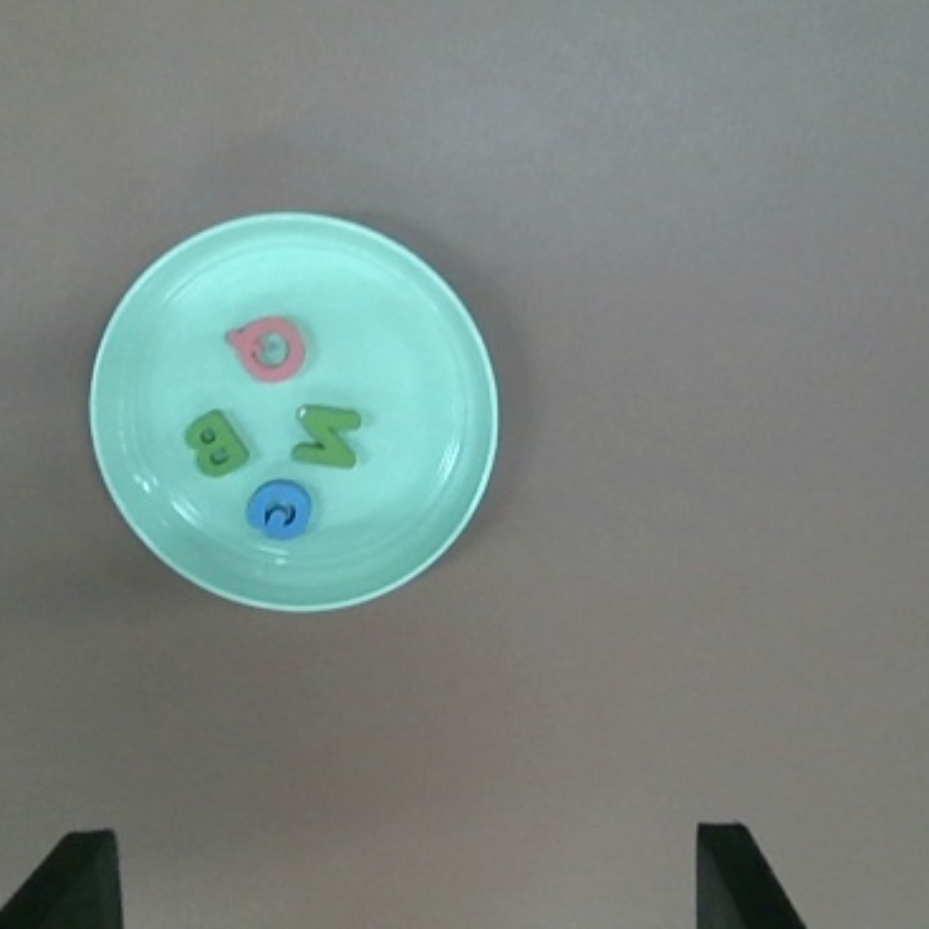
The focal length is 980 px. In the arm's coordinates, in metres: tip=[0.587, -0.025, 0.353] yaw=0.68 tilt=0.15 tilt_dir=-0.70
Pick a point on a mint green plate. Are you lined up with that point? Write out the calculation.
Mint green plate: pixel (397, 357)
Going straight down, the gripper lands at: (423, 428)
Error right in the picture ≈ -0.012 m
Error up in the picture ≈ 0.037 m
Picture right, in the arm's axes = (cos(yaw), sin(yaw)) = (cos(0.68), sin(0.68)) = (0.778, 0.629)
Picture up, in the arm's axes = (-sin(yaw), cos(yaw)) = (-0.629, 0.778)
Move = error right × picture right + error up × picture up = -0.012 × (0.778, 0.629) + 0.037 × (-0.629, 0.778) = (-0.033, 0.021) m
New position = tip + move = (0.587, -0.025) + (-0.033, 0.021) = (0.554, -0.004) m
Length of the move = √((-0.033)² + 0.021²) = 0.039 m
Lined up (within 0.02 m)? 0.039 ≥ 0.02, so no
